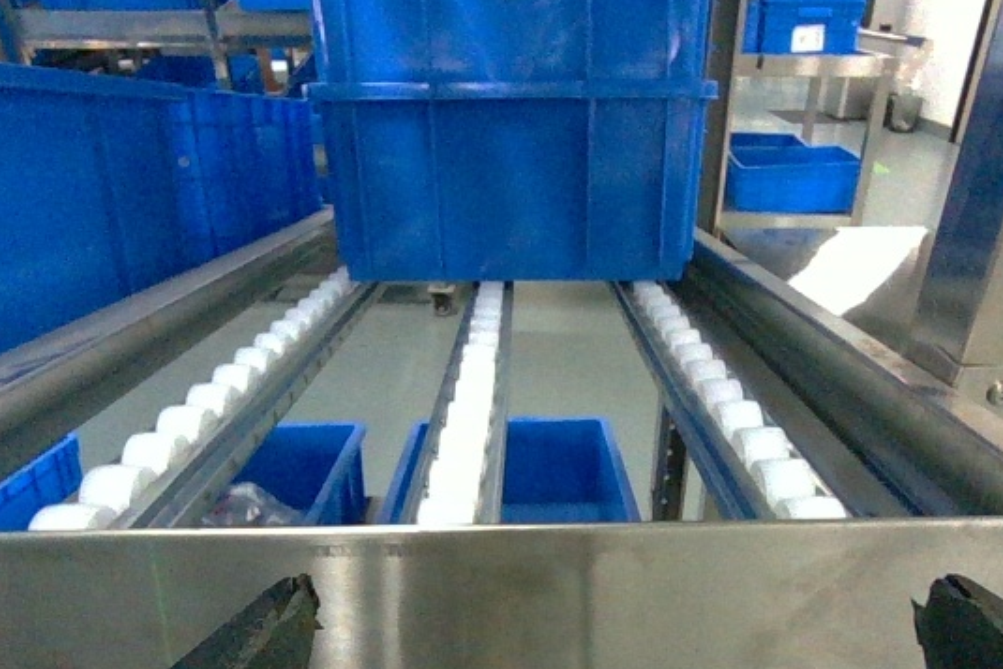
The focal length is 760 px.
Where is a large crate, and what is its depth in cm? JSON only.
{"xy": [492, 182], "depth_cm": 65.0}
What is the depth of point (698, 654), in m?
0.249
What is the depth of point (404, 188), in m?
0.654
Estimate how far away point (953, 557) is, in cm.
23.9
